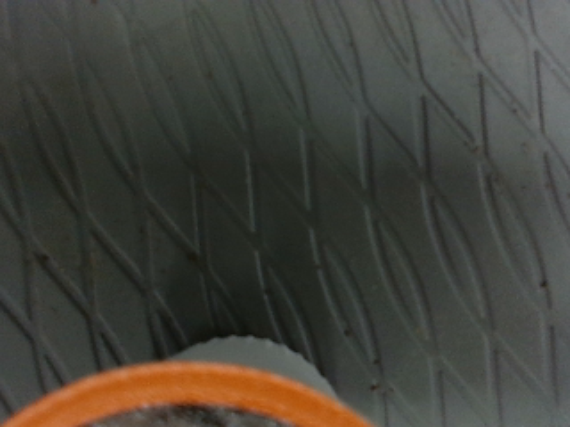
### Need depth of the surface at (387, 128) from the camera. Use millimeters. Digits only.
91

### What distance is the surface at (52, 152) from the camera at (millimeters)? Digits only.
90

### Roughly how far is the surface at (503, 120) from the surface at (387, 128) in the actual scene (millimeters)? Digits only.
19

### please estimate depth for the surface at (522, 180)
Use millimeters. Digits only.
91

